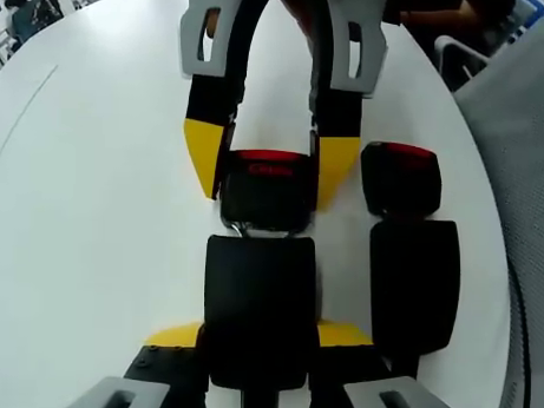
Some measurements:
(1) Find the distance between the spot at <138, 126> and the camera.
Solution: about 7.2 inches
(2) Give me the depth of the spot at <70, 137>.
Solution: about 7.2 inches
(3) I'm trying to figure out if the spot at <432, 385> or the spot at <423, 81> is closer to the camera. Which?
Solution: the spot at <432, 385>
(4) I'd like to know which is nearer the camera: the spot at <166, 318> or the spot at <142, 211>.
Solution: the spot at <166, 318>
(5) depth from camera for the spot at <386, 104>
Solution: about 7.8 inches
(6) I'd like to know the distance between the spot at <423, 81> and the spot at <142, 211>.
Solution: about 11.9 inches
